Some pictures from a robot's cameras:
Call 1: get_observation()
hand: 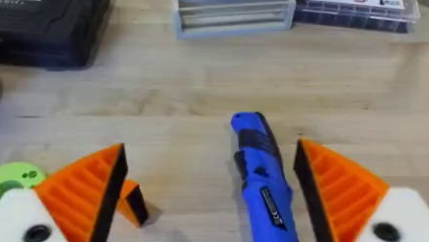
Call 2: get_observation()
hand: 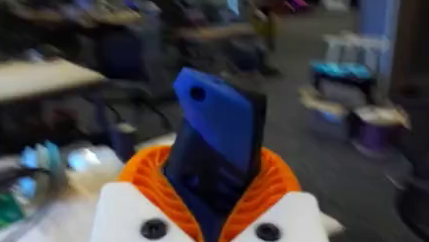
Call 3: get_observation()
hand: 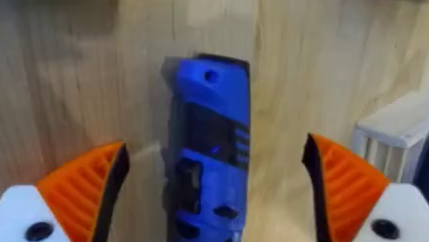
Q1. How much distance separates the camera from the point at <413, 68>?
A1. 397 millimeters

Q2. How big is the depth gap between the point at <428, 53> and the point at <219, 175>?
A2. 206 millimeters

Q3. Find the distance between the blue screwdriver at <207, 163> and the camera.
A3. 197 millimeters

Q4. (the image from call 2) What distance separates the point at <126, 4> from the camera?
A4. 4988 millimeters

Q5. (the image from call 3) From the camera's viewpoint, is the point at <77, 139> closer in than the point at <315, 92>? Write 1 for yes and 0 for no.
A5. 1

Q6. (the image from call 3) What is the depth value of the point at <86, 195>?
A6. 168 millimeters

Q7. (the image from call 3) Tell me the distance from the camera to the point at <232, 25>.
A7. 218 millimeters

